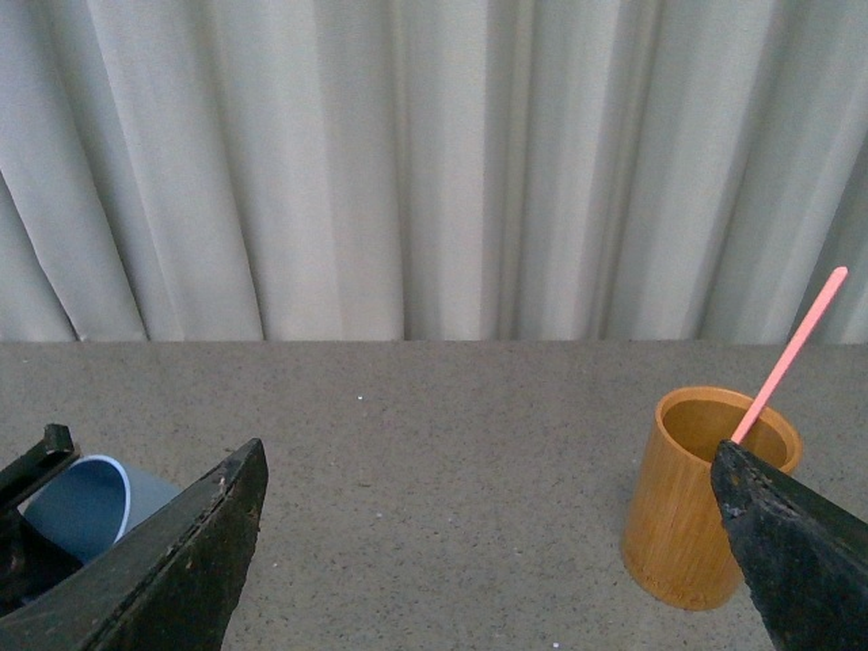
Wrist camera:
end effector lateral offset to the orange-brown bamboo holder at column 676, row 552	right: 14.5 centimeters
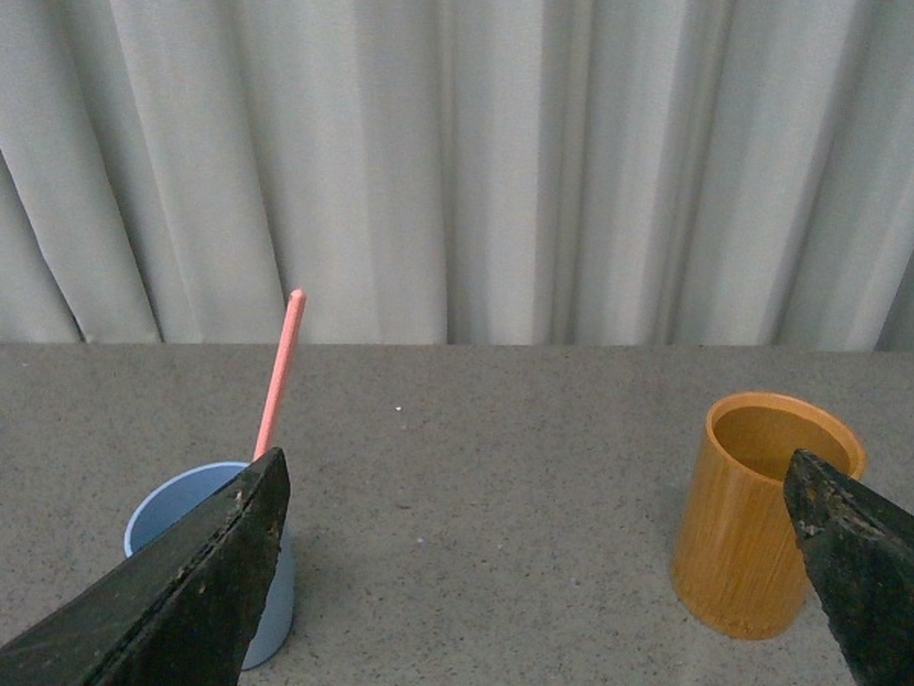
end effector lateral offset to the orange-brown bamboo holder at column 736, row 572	right: 14.2 centimeters
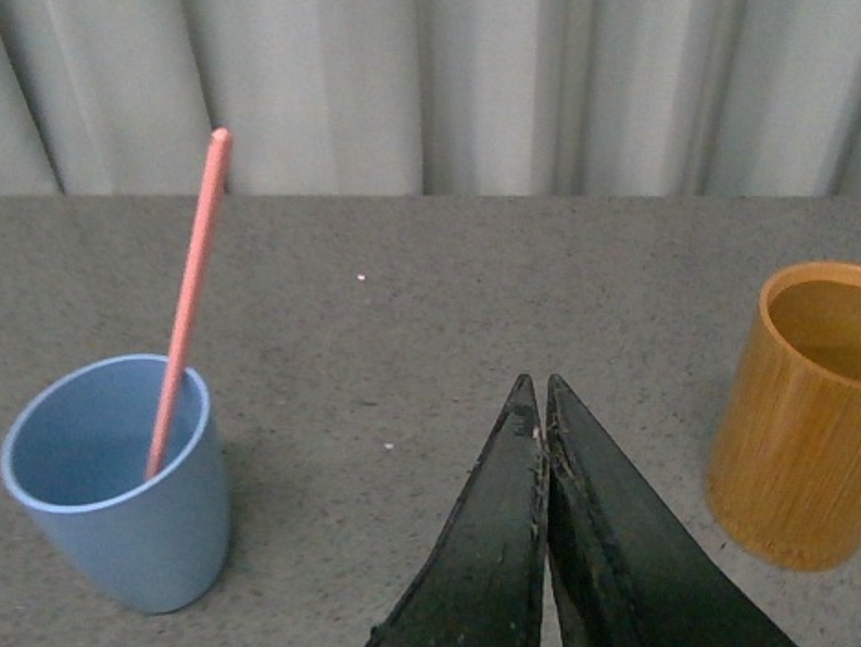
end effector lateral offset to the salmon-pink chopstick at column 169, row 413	left: 13.0 centimeters
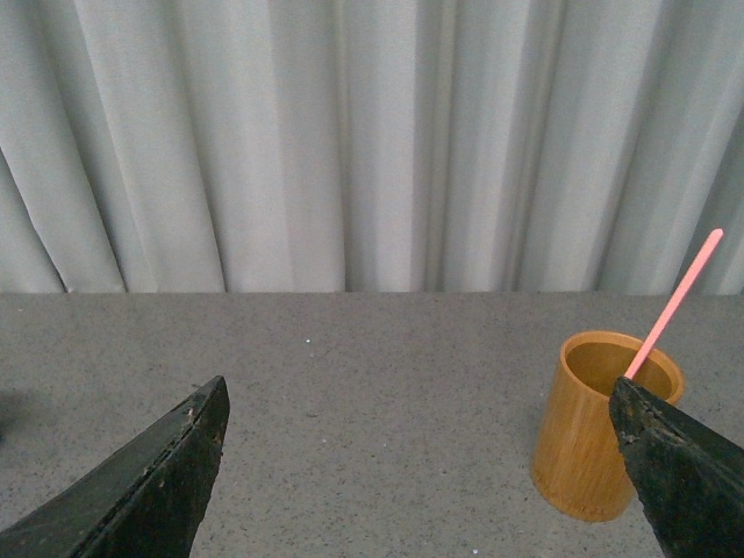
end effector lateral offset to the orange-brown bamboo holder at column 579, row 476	right: 14.7 centimeters
